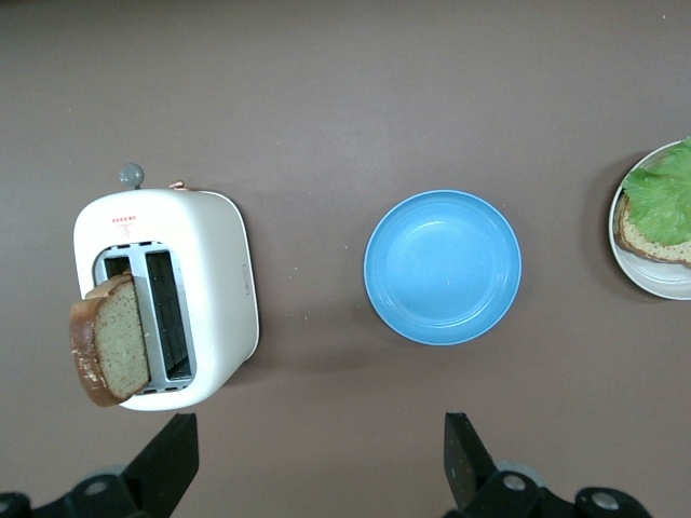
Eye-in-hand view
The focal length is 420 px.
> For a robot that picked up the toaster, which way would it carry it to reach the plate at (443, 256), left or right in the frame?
Right.
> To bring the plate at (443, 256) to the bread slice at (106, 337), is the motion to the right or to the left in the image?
Left.
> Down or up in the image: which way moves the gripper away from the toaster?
Down.
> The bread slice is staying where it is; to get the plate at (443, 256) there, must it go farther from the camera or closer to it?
Closer.
